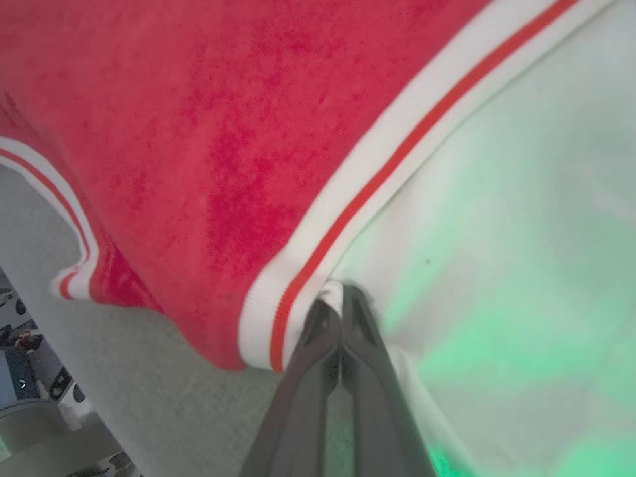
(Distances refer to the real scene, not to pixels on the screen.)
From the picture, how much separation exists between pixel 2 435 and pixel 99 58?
277mm

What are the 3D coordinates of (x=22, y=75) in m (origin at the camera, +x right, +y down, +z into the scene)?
(-0.148, -0.082, 0.171)

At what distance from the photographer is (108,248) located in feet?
0.46

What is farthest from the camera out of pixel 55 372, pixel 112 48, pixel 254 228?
pixel 55 372

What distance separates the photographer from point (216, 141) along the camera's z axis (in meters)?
0.13

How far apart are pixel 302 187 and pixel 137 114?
0.286 feet

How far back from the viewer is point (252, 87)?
5.18 inches

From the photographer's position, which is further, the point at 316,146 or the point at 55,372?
the point at 55,372

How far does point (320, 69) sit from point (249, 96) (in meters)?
0.03

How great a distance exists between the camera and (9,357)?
1.193 ft

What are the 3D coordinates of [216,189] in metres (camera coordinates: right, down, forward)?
(-0.037, -0.018, 0.124)

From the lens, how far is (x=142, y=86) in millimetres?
148

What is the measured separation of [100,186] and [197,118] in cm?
5.2

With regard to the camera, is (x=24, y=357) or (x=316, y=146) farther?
(x=24, y=357)

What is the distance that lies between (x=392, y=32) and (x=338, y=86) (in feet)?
0.08

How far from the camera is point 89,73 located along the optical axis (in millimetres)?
160

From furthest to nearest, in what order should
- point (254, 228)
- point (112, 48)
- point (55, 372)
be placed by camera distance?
1. point (55, 372)
2. point (112, 48)
3. point (254, 228)

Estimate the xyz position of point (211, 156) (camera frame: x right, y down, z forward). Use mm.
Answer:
(-41, -31, 130)

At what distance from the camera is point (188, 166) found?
0.13 meters

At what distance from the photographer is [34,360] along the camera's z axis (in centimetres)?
37.1

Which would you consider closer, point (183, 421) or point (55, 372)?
point (183, 421)

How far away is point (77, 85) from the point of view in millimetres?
161

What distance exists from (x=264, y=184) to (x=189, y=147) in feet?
0.12
